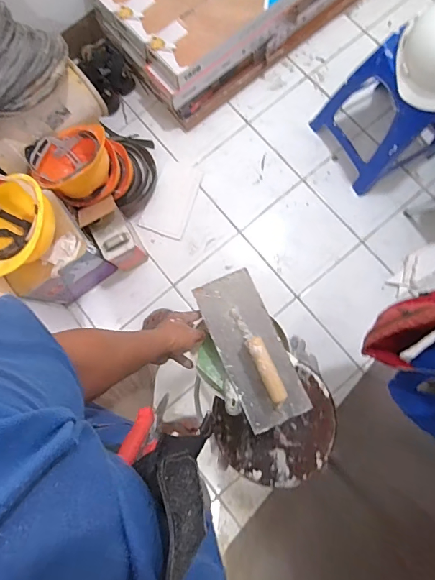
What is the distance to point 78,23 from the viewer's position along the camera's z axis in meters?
1.302

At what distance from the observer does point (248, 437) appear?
89.5cm

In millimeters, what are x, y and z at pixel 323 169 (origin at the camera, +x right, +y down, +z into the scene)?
(370, -431, 1400)

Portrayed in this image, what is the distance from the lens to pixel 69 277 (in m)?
1.154

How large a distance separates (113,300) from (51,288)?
0.278m

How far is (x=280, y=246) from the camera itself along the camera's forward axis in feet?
4.596

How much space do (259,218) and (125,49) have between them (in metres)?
0.753

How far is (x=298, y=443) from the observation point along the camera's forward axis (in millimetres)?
896

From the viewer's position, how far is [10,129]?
105.7 centimetres

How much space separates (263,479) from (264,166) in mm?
972

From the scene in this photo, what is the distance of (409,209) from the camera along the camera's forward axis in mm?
1383

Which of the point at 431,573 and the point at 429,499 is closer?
the point at 431,573

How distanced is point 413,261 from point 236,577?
1.017 meters

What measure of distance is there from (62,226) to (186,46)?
2.240 ft

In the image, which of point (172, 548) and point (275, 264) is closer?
point (172, 548)

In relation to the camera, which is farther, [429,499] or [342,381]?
[342,381]

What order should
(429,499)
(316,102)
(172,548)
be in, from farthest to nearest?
(316,102), (429,499), (172,548)

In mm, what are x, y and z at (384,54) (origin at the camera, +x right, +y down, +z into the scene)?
(432, -614, 1003)

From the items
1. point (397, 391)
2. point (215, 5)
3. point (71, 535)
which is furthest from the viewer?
point (215, 5)

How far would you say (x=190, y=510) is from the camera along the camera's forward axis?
27.7 centimetres

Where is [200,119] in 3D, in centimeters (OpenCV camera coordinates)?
(-6.3, -62.6, 140.3)

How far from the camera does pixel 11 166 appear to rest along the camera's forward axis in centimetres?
111.4

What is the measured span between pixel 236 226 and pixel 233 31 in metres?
0.631
